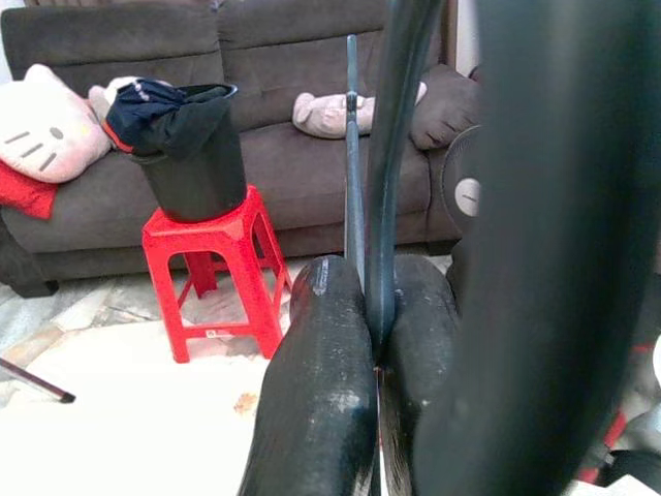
how far is it the surface at x=175, y=228 to the surface at x=396, y=343 105.5 cm
Distance of the surface at x=175, y=228 from the lens? 104.3 cm
Find how much deeper the surface at x=70, y=335 is than the surface at x=100, y=445 in this image. 32.3 cm
The surface at x=121, y=332 is how far from the camera? 132.5 cm
